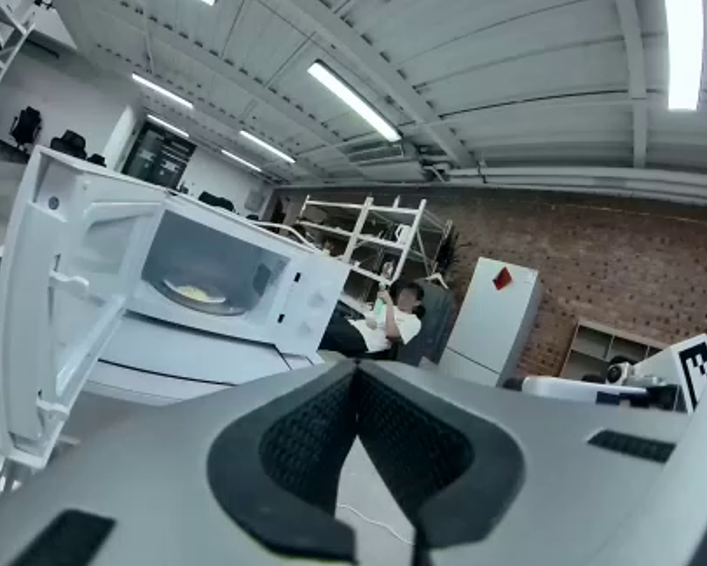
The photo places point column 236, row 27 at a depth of 6 feet.
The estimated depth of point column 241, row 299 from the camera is 2 feet.
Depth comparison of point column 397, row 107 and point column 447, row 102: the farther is point column 397, row 107.
